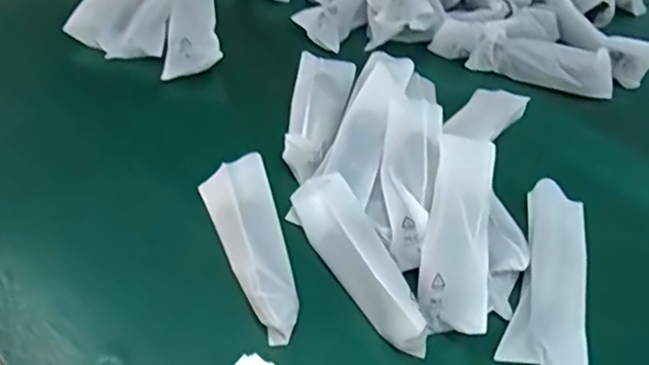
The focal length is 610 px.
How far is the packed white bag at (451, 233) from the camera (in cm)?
45.5
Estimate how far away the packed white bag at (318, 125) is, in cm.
55.2
